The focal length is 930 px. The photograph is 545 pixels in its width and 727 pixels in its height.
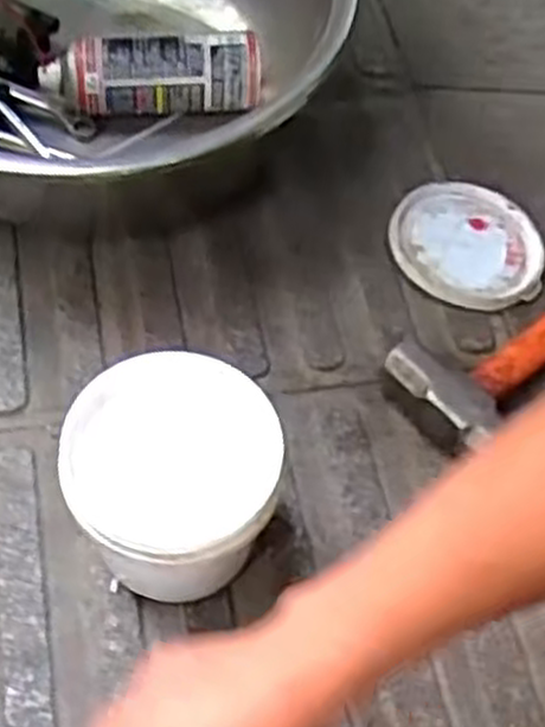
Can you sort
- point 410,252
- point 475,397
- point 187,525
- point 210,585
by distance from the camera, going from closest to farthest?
point 187,525, point 210,585, point 475,397, point 410,252

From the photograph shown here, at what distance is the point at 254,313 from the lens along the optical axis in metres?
0.728

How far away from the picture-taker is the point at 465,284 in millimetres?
764

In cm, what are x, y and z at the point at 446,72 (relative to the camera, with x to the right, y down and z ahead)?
(16.1, -27.1, 90.2)

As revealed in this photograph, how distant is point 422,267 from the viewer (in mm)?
757

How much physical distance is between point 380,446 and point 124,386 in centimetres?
21.7

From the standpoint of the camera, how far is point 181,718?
42.7cm

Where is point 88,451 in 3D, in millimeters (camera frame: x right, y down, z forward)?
(-107, 51, 530)

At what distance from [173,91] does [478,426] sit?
1.228 feet

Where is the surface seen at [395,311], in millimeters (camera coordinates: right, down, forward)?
(95, -40, 743)

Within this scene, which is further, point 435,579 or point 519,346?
point 519,346

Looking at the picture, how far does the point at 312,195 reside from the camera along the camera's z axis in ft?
2.611

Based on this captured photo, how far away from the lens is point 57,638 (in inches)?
22.95

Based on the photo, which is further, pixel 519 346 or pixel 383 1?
pixel 383 1

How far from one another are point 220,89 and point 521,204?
0.898ft

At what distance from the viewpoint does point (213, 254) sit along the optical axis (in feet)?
2.465

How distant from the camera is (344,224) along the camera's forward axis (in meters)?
0.793

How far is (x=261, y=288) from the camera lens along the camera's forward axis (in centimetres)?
74.0

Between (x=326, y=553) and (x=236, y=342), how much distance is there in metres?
0.178

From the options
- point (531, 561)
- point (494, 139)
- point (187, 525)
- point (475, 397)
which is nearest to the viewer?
point (531, 561)

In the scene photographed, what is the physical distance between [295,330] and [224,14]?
33.3 cm

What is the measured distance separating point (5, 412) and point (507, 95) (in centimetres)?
56.1
